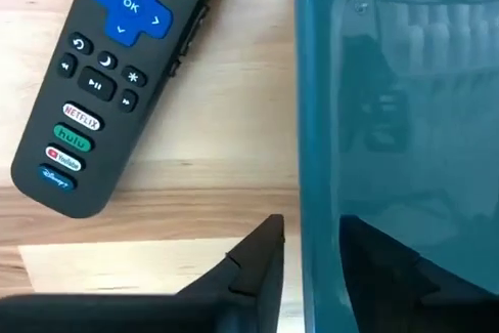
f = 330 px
closer_to_gripper the blue button located at column 48, row 173 or the blue bin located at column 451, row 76	the blue bin
the black remote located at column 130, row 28 up/down from approach axis (gripper frame)	up 6.5 cm
the black remote horizontal offset from tool tip	left 6.3 cm
TCP to the black remote along tool axis	3.0 cm
